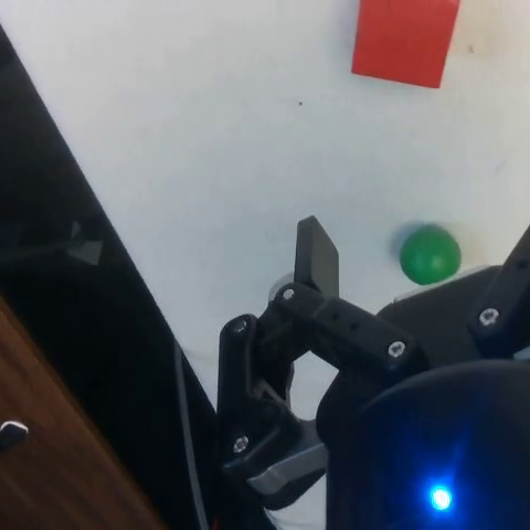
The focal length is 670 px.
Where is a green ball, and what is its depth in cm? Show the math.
Pixel: (430, 254)
Edge pixels: (404, 273), (454, 239)
Span in the image = √((454 - 404)² + (273 - 239)²) = 60 px
Physical span ≈ 4.2 cm
Distance from the camera = focal length × physical span / span in the image = 670 × 4.2 / 60 = 46.9 cm
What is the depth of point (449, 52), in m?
0.401
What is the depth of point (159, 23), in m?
0.417
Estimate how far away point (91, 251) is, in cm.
166.3
